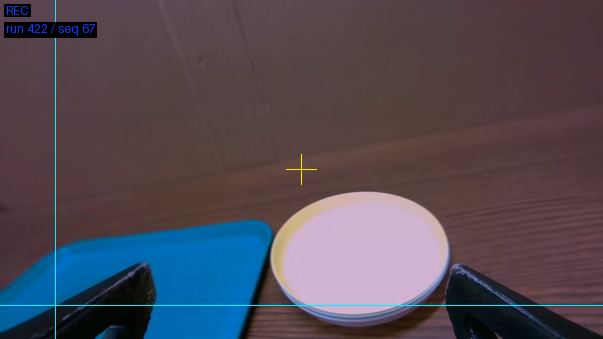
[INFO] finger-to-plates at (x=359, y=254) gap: 0.259 meters
